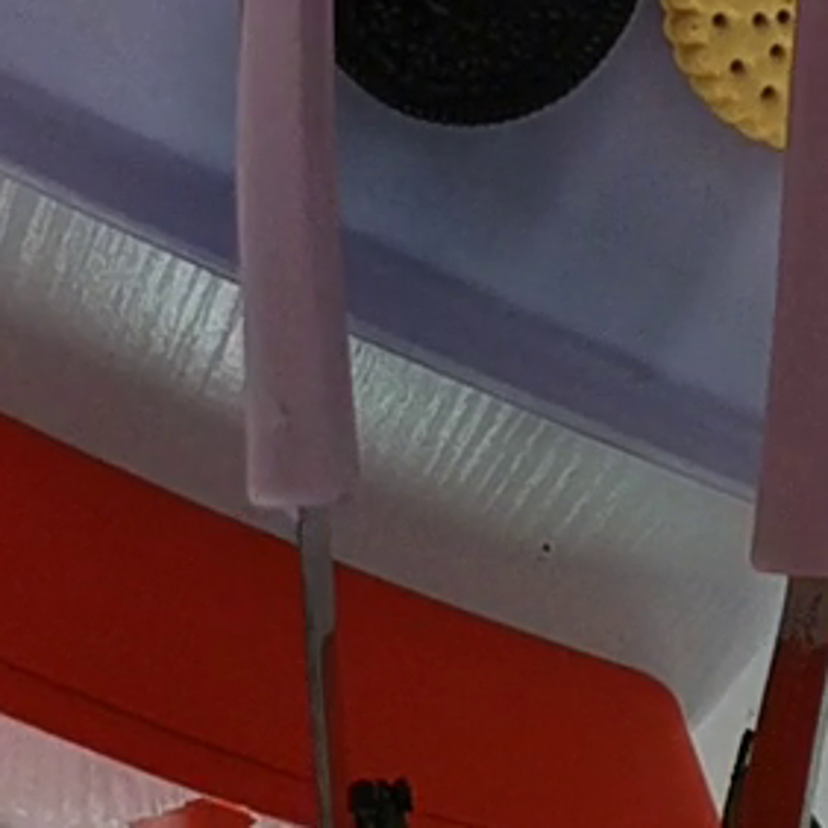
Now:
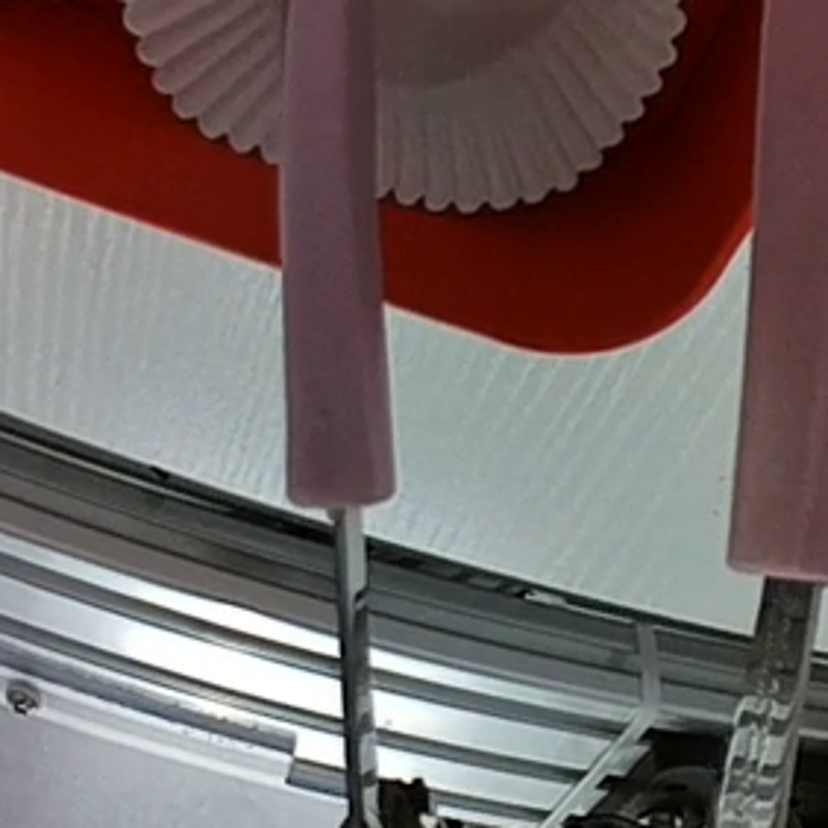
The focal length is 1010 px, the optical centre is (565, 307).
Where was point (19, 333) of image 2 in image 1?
out of view
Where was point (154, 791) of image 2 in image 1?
out of view
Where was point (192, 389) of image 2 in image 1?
out of view
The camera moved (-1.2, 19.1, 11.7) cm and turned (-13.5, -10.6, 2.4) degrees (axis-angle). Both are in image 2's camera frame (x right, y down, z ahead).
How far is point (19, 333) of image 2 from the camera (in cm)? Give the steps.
In image 1: out of view, so can't triangulate
Depth by eye ~ 20.1 cm
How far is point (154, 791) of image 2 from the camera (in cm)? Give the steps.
In image 1: out of view, so can't triangulate
Depth by eye ~ 29.3 cm
